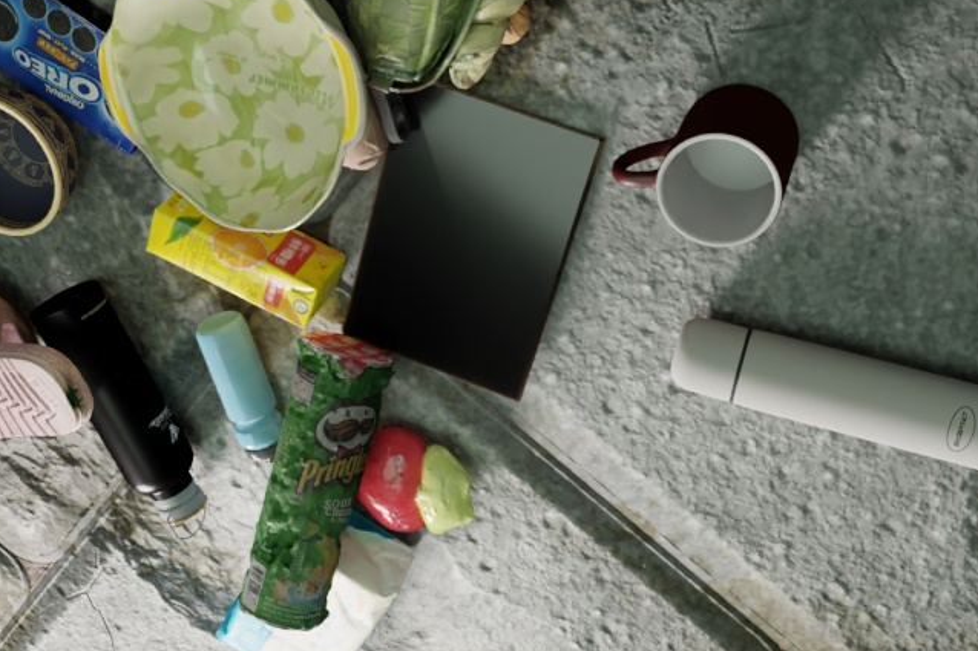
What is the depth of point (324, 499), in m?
1.02
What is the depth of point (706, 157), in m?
0.82
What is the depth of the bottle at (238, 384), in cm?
111.0
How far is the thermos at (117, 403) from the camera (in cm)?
115.5
